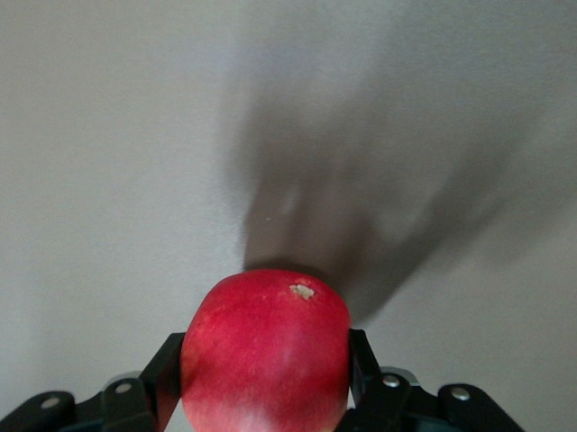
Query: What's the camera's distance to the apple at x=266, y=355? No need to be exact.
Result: The estimated depth of the apple at x=266, y=355 from the camera is 5 inches.
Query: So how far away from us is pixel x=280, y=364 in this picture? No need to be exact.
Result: The z-distance from the camera to pixel x=280, y=364 is 5 inches.
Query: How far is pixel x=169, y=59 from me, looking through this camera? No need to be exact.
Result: In this image, the depth of pixel x=169, y=59 is roughly 5 inches.
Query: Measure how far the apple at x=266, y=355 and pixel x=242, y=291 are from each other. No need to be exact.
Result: From the apple at x=266, y=355 to pixel x=242, y=291 it is 1 inch.
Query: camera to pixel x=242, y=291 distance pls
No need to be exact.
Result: Pixel x=242, y=291 has a depth from the camera of 5 inches.
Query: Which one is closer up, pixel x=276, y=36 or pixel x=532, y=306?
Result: Of pixel x=276, y=36 and pixel x=532, y=306, the camera is closer to pixel x=276, y=36.
